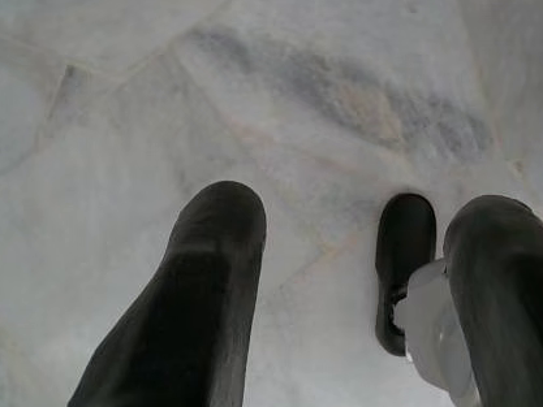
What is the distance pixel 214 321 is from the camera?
0.064 metres

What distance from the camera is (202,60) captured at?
661 millimetres

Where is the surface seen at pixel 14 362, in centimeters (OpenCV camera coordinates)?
(-33.0, 20.6, 71.4)

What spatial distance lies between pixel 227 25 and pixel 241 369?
62.1cm

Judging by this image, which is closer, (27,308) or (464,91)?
(464,91)

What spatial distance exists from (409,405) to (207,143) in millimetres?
419

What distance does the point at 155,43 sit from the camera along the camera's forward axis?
2.185 feet

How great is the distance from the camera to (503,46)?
0.623 m

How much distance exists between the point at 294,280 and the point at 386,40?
0.317 m

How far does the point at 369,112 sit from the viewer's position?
0.643 meters

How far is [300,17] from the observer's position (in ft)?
2.113

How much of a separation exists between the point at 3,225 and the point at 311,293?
402 millimetres

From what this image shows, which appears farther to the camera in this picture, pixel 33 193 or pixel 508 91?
pixel 33 193

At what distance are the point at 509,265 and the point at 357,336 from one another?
0.611m

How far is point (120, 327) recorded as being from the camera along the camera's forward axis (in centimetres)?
6.8

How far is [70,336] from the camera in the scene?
2.311 feet

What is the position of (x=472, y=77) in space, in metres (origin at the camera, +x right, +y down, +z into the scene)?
(0.247, -0.155, 0.629)

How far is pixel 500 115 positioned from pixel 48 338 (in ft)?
2.101

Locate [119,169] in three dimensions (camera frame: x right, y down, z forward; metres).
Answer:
(-0.189, -0.042, 0.682)

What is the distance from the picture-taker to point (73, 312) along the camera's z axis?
0.702m
